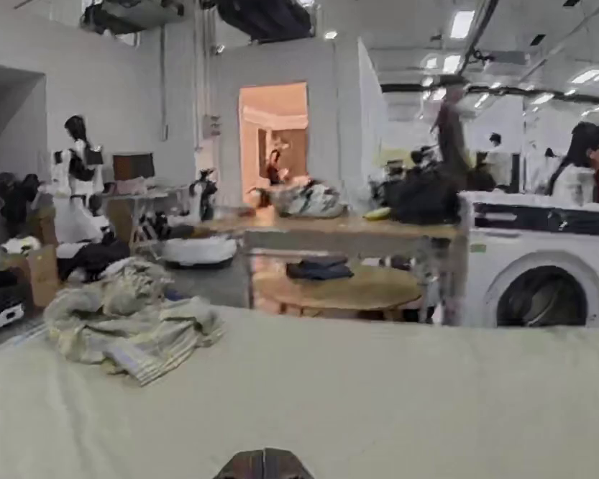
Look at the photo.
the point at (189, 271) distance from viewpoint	3.89 m
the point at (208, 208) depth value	3.75 m
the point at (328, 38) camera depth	5.90 m
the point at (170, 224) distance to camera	3.79 m
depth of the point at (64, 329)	0.73 m
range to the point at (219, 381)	0.64 m
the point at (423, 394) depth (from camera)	0.61 m
